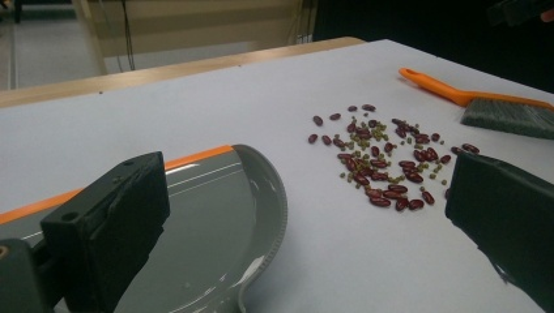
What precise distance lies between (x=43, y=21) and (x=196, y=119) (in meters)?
3.538

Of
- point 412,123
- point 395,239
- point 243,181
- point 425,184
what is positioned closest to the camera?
point 395,239

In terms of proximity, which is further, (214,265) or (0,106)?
(0,106)

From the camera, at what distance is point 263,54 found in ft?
1.861

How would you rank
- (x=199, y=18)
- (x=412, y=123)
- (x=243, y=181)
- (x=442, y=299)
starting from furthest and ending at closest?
(x=199, y=18)
(x=412, y=123)
(x=243, y=181)
(x=442, y=299)

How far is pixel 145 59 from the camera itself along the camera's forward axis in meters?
1.410

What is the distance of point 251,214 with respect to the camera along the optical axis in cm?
21.2

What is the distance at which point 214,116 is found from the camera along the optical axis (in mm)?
324

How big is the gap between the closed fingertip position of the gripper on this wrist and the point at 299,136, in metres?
0.196

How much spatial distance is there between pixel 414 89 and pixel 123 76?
44.6 centimetres

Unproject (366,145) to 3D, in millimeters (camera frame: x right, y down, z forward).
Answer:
(94, -12, 300)

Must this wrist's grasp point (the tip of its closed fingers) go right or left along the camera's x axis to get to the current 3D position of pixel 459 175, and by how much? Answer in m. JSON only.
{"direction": "right", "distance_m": 0.048}

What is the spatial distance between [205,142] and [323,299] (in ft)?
0.587

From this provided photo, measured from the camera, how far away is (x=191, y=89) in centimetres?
37.3

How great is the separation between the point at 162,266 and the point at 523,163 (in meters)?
0.358

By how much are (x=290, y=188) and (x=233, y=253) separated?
0.078m

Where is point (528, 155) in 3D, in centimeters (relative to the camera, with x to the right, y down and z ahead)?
(27.7, -0.1, 31.0)

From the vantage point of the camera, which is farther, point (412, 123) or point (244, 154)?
point (412, 123)

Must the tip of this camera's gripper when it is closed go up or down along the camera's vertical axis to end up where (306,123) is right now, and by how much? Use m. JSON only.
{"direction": "up", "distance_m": 0.040}

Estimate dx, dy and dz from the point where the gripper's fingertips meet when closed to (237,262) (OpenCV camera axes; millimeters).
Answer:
(-35, 66, 70)

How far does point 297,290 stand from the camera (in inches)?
6.78

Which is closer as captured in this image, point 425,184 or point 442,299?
point 442,299

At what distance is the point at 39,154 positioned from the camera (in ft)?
0.816

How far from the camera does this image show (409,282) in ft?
0.597

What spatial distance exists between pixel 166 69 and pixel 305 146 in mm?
300

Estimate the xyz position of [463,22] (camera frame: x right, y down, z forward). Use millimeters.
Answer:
(554, -399, 837)

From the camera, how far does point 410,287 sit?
7.04 inches
